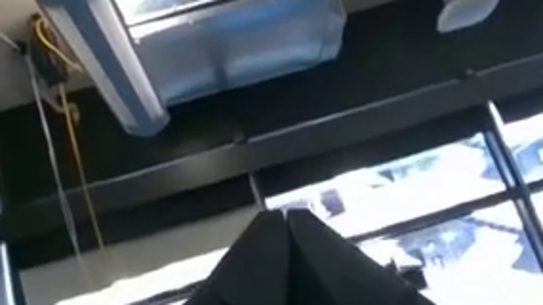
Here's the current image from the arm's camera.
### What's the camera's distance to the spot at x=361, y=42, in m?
4.038

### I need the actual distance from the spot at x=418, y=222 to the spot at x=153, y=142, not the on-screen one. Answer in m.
1.721

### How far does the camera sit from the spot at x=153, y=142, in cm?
380.8

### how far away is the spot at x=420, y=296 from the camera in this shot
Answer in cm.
7.5

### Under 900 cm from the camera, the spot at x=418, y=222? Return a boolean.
True

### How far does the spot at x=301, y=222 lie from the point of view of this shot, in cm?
10.0

